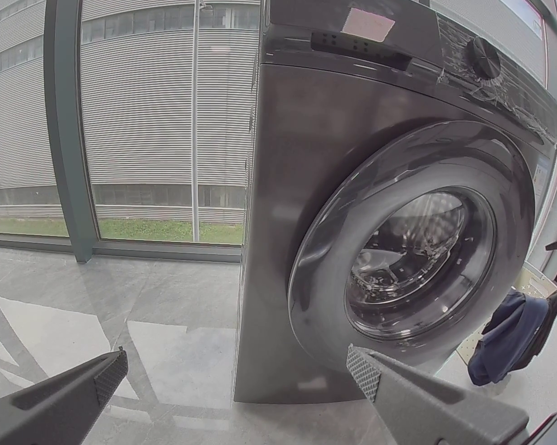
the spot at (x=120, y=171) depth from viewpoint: 924 millimetres
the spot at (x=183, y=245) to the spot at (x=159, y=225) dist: 159 millimetres
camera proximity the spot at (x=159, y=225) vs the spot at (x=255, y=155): the spot at (x=255, y=155)
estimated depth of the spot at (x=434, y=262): 484 millimetres
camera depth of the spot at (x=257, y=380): 457 millimetres
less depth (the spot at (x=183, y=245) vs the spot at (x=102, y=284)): the spot at (x=102, y=284)
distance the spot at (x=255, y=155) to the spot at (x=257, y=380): 467 millimetres
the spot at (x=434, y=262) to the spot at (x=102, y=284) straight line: 1163 millimetres
